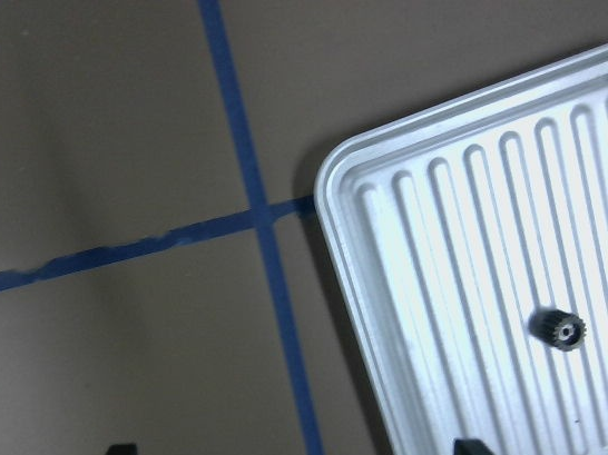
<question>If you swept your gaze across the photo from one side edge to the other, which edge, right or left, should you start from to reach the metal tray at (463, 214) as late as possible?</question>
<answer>left</answer>
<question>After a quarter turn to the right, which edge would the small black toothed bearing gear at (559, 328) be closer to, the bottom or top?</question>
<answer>bottom</answer>
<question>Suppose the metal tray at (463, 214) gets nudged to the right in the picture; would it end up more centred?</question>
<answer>no</answer>
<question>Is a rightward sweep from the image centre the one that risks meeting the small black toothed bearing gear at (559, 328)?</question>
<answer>yes</answer>
